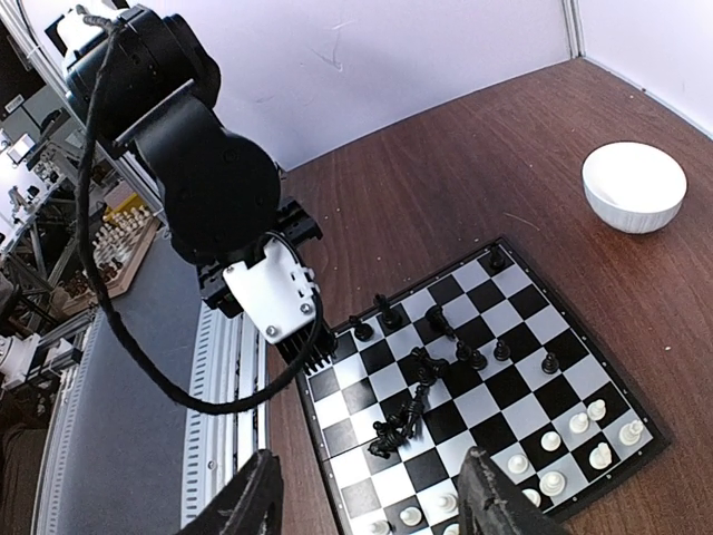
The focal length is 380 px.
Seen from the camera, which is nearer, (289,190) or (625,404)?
(625,404)

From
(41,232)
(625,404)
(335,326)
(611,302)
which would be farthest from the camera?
(41,232)

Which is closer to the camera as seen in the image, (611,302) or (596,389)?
(596,389)

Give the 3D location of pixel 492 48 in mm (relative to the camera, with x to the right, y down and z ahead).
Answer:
(267, -441, 656)

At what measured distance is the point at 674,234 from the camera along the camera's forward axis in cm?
32.4

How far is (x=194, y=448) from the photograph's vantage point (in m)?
0.40

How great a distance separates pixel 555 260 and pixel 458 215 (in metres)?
0.14

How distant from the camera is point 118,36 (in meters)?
0.16

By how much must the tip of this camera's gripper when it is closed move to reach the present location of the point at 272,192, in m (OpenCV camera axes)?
(-0.044, -0.089, 0.081)

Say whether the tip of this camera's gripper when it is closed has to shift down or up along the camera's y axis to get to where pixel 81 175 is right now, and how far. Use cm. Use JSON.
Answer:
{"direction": "up", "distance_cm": 9.4}

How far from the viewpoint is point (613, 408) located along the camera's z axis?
0.25 meters

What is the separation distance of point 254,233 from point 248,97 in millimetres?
614

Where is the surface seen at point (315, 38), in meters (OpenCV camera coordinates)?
(-0.086, -0.421, 0.617)

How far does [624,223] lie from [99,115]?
1.402 ft

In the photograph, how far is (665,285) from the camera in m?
0.30

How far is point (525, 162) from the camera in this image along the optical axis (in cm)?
49.2

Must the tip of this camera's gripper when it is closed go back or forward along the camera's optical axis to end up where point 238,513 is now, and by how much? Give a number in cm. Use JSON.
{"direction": "back", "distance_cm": 2.9}

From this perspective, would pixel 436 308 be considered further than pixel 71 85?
Yes

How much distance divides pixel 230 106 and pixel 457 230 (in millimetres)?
519

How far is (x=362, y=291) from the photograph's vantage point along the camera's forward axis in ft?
1.51

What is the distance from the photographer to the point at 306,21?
593 millimetres

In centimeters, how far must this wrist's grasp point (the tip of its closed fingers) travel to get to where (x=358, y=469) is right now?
24.8

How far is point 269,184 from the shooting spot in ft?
0.56

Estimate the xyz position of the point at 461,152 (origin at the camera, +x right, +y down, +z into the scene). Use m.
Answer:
(0.156, -0.176, 0.561)

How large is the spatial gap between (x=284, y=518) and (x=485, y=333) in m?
0.27

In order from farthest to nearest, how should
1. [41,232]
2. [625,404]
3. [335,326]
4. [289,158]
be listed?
[41,232] > [289,158] > [335,326] > [625,404]

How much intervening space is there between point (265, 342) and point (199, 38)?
1.855 feet
